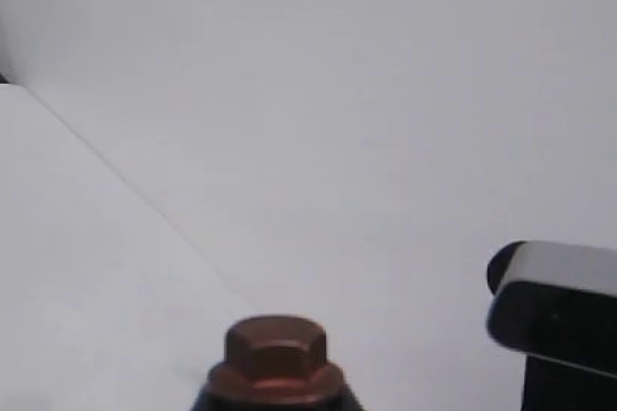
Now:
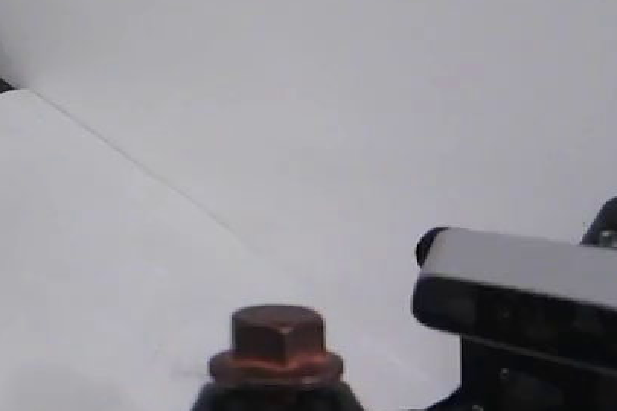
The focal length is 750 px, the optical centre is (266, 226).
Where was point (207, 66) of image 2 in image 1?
[211, 87]
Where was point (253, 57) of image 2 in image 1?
[258, 83]
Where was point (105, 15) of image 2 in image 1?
[117, 24]
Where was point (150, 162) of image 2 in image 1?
[135, 176]
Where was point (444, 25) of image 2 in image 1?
[450, 77]
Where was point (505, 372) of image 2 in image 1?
moved
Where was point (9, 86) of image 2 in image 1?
[4, 79]
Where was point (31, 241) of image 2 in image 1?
[3, 224]
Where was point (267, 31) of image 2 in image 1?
[276, 60]
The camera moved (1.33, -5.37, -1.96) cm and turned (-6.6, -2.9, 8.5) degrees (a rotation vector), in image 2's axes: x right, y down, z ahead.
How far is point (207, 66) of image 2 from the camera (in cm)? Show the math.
Same point in image 1: (211, 87)
Lens distortion: small
With the camera's turn undone = (211, 87) rotated by (6.6, 2.9, -8.5) degrees = (221, 3)
Shift in y = 3 - 66 = -63 px
Pixels from centre = 3 - 226 = -223 px
Depth = (focal length * move down - pixels from centre * move ahead) / shift = (750 * (-5.37) - (-223) * (-1.96)) / (-63) = (-4027.5 - 437.08) / (-63) = -4464.58 / (-63) = 70.9 cm
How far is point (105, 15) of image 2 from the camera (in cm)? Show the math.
Same point in image 1: (117, 24)
Lens distortion: small
With the camera's turn undone = (117, 24) rotated by (6.6, 2.9, -8.5) degrees = (116, -47)
Shift in y = -47 - 15 = -62 px
Pixels from centre = -47 - 226 = -273 px
Depth = (focal length * move down - pixels from centre * move ahead) / shift = (750 * (-5.37) - (-273) * (-1.96)) / (-62) = (-4027.5 - 535.08) / (-62) = -4562.58 / (-62) = 73.6 cm
